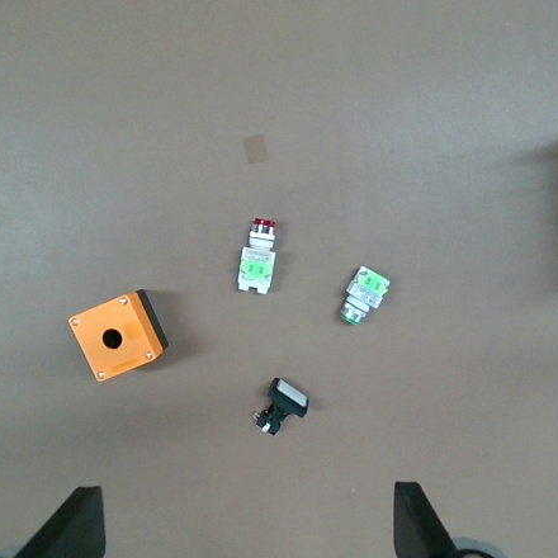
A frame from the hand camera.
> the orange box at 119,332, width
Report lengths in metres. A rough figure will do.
0.08 metres.
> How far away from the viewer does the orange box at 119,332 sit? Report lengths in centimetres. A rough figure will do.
53 centimetres.
